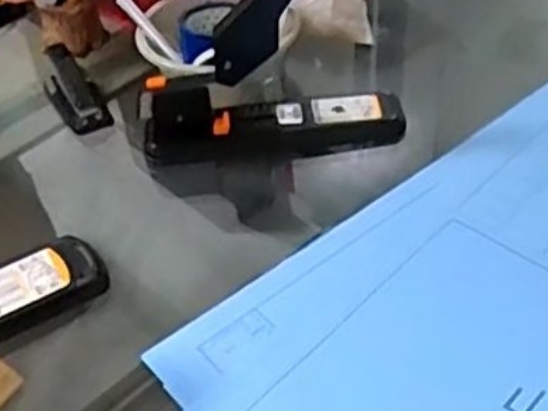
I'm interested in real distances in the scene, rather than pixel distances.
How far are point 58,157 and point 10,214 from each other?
0.67 m

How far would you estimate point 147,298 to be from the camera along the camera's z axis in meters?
1.75

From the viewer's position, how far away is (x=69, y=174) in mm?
2091

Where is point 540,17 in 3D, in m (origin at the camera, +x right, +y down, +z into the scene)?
(0.491, -0.345, 1.482)

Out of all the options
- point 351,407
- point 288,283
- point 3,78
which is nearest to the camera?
point 351,407

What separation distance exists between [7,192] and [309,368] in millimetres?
963

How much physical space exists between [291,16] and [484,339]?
1.578ft

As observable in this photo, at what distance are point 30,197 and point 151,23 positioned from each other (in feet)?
1.99

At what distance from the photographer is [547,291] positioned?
0.71 m

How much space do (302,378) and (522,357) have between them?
187 millimetres

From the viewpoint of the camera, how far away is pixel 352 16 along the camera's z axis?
1038 millimetres

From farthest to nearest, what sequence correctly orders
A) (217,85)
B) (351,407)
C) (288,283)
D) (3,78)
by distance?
1. (3,78)
2. (217,85)
3. (288,283)
4. (351,407)

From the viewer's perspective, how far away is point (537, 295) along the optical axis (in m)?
0.71

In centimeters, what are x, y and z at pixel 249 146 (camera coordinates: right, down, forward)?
(-2.9, -6.9, 92.6)

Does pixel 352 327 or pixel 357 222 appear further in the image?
pixel 357 222

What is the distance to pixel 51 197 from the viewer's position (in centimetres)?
205.9

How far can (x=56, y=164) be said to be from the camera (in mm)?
2113

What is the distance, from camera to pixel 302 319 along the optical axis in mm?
711

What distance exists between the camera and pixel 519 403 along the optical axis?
63.0 cm

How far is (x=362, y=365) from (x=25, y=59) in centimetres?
78.0

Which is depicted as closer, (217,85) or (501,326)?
(501,326)

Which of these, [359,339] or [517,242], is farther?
[517,242]

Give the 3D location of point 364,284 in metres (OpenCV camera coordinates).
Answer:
(0.085, 0.074, 0.734)
